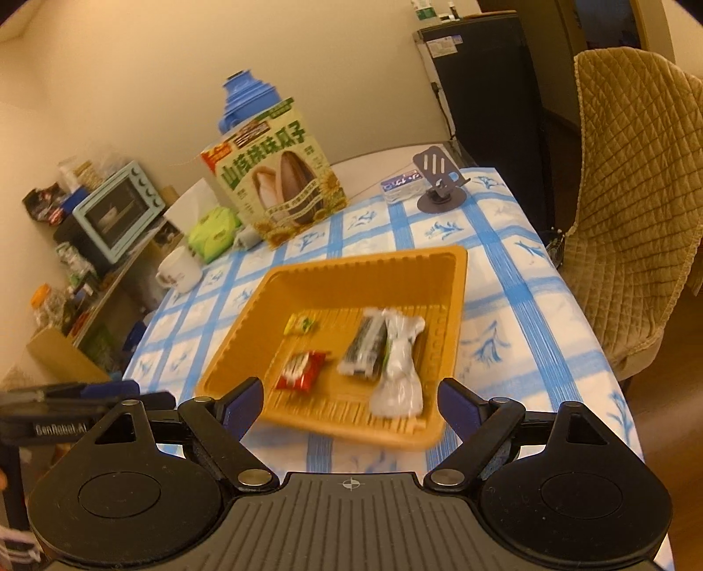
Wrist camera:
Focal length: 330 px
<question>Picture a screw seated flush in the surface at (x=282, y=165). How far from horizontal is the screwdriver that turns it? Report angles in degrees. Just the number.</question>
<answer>0</answer>
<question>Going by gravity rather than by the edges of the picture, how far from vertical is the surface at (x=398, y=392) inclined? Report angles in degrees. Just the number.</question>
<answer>82</answer>
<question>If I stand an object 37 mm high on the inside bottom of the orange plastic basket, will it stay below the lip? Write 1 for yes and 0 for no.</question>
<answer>1</answer>
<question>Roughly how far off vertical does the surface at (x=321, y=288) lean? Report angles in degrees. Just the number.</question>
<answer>15</answer>
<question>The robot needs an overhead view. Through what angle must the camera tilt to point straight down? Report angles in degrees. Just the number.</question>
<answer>54</answer>
